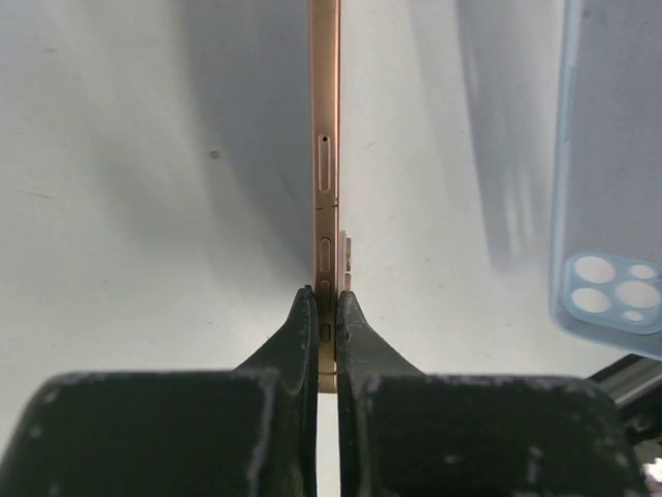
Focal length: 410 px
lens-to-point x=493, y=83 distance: 21.2cm
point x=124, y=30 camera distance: 15.5cm
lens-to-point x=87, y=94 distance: 15.7cm
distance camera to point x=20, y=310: 17.3cm
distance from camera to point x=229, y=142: 17.9cm
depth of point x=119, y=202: 17.2cm
